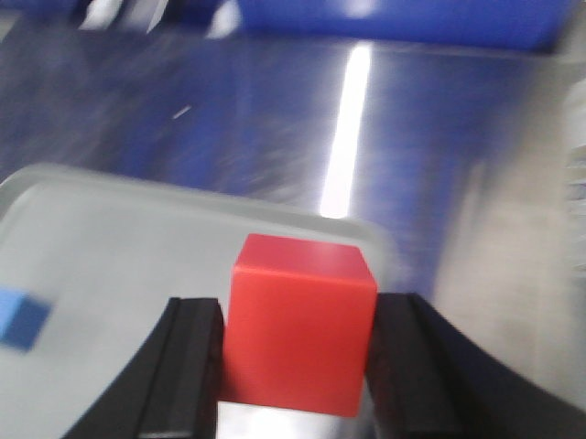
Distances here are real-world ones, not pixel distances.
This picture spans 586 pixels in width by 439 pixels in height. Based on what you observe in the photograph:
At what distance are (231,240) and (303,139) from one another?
11.4 centimetres

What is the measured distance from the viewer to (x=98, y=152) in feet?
1.352

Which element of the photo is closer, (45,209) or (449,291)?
(449,291)

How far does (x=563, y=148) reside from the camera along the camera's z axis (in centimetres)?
36.7

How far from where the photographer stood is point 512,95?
0.400m

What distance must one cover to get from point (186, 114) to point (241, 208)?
12.2 cm

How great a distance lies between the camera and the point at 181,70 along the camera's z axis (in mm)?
451

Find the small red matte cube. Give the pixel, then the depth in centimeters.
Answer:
(302, 306), 9.7 centimeters

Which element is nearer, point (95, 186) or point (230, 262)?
point (230, 262)

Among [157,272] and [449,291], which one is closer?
[449,291]

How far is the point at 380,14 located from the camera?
0.432m

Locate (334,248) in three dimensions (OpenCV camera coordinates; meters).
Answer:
(0.011, 0.012, 0.124)

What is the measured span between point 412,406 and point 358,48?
1.372 feet

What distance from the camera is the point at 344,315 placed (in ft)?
0.321

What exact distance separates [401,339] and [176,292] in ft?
0.883

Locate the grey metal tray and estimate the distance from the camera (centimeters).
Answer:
(111, 238), 36.1 centimeters

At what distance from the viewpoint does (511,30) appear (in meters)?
0.416

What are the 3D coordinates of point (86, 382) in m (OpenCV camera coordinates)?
(-0.142, 0.123, 0.312)

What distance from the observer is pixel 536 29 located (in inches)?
16.09
